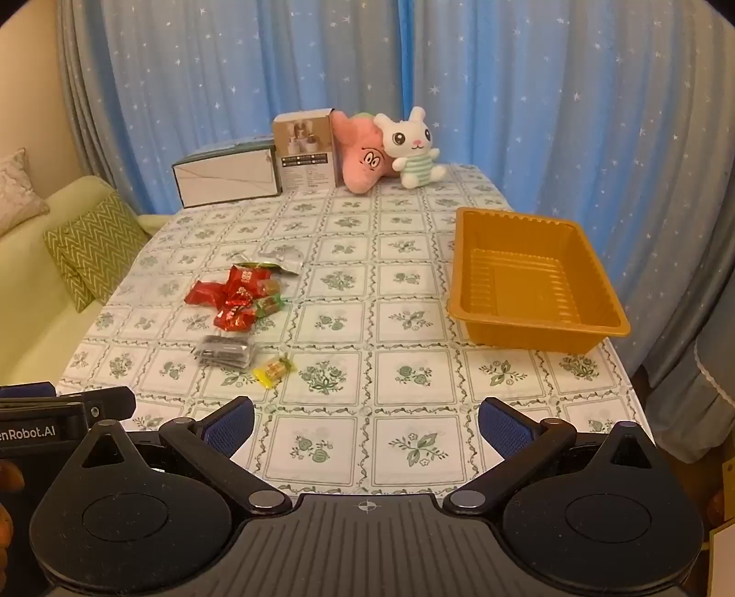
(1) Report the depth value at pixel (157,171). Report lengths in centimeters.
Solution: Looks like 120 cm.
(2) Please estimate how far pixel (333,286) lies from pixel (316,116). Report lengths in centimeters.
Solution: It comes to 44 cm.
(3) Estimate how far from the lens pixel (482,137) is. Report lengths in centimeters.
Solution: Roughly 85 cm.
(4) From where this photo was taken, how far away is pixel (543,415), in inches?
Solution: The camera is 12 in from pixel (543,415).
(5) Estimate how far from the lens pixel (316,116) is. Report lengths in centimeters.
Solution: 66 cm or so.
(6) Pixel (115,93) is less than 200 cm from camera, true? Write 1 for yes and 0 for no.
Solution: 1
